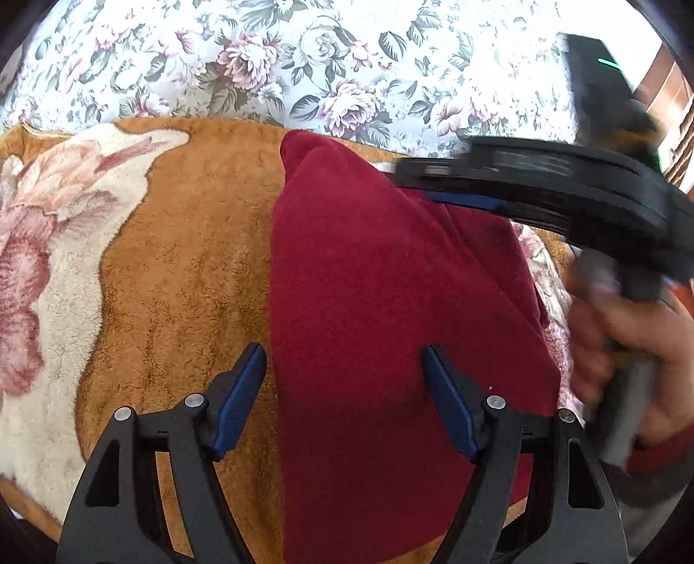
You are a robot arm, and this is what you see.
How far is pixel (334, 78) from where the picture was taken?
approximately 276 mm
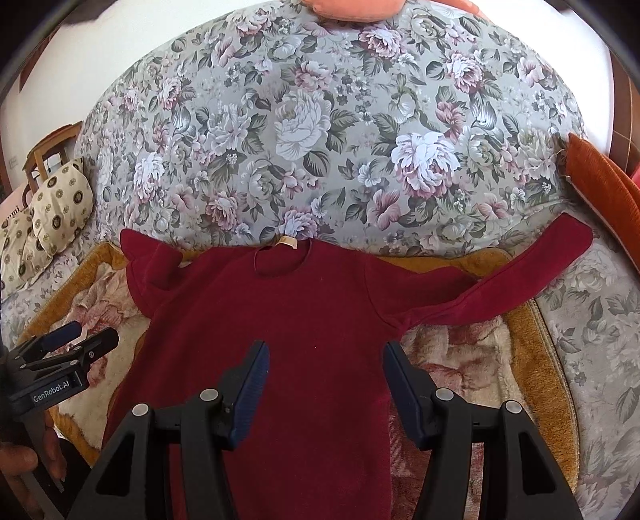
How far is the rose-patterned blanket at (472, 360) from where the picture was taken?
approximately 252 mm
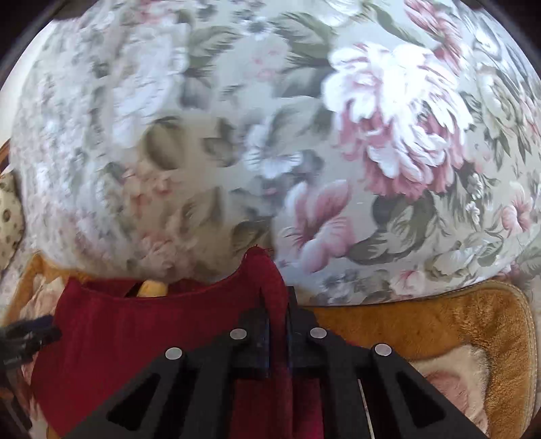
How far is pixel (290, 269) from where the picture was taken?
approximately 165 mm
